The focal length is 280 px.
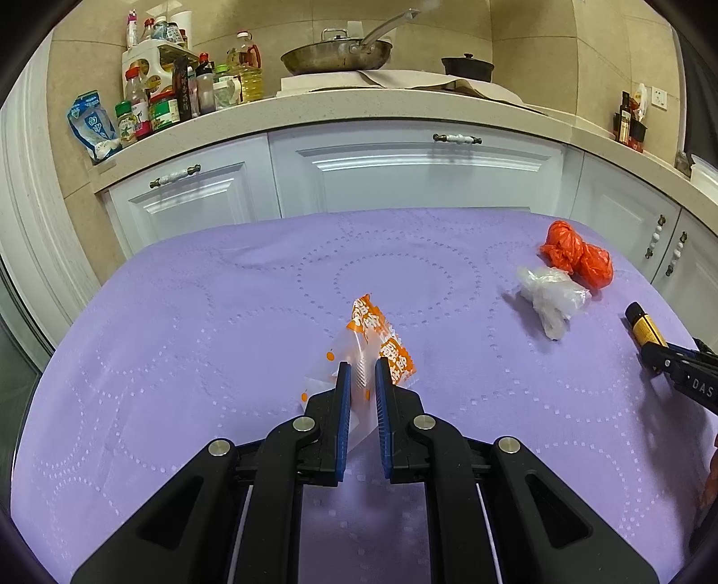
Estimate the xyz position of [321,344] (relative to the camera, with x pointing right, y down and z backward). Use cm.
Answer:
(-2.8, 2.9, -18.4)

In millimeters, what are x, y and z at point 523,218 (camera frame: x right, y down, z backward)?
(232, -121, -338)

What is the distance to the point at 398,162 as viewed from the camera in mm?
527

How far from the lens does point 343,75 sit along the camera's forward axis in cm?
50.4

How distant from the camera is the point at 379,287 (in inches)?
9.01

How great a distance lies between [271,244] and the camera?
0.294 meters

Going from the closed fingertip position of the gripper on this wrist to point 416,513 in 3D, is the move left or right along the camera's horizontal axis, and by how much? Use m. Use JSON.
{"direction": "right", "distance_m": 0.026}

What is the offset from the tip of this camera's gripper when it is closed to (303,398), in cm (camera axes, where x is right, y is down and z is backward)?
(-3.4, 2.0, -1.7)

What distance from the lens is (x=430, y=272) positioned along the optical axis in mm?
243

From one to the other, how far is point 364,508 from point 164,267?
332mm

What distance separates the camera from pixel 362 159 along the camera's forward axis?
0.510 m

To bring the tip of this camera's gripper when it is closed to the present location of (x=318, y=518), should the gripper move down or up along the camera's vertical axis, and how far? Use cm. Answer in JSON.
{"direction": "down", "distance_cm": 6.8}

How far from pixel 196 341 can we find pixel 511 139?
0.737 meters

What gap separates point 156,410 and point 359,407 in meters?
0.143

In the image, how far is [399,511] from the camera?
0.334ft

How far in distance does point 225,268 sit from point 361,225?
165 millimetres

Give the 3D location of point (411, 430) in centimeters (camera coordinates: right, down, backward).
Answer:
(1.4, 3.7, -7.3)

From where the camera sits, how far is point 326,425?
77 millimetres

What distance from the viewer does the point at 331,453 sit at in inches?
2.55

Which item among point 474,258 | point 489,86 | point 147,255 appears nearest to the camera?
point 474,258

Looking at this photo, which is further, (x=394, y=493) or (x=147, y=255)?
(x=147, y=255)

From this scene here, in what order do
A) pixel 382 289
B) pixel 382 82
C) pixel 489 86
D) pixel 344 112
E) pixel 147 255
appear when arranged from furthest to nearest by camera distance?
pixel 489 86 → pixel 382 82 → pixel 344 112 → pixel 147 255 → pixel 382 289

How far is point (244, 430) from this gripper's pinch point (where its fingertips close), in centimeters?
7.8

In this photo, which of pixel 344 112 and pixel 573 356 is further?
pixel 344 112

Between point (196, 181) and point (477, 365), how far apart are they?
0.568 meters

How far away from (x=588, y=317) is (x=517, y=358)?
10.3cm

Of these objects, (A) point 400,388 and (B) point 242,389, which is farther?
(B) point 242,389
